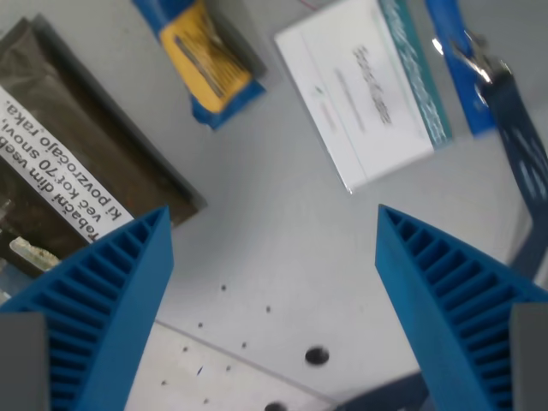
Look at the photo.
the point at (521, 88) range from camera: 305 mm
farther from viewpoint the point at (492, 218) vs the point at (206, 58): The point at (492, 218)
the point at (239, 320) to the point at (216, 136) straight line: 137 mm
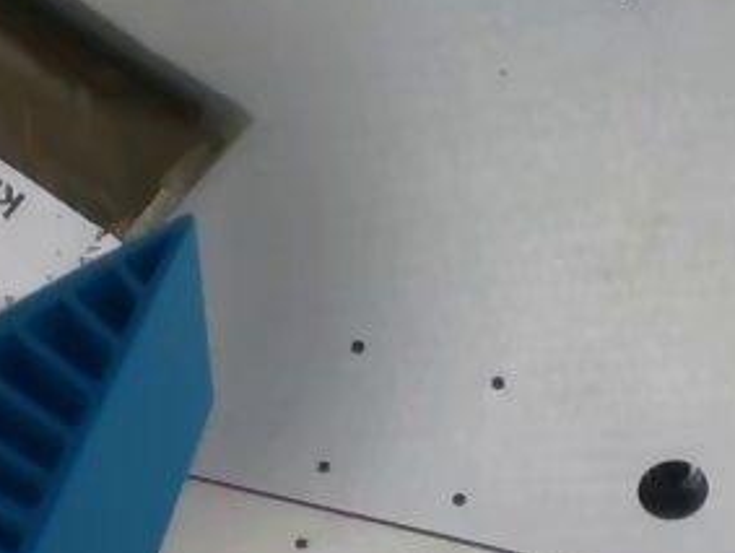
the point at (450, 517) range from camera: 409 mm
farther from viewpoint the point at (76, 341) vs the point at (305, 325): The point at (305, 325)
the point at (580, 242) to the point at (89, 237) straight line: 115 mm
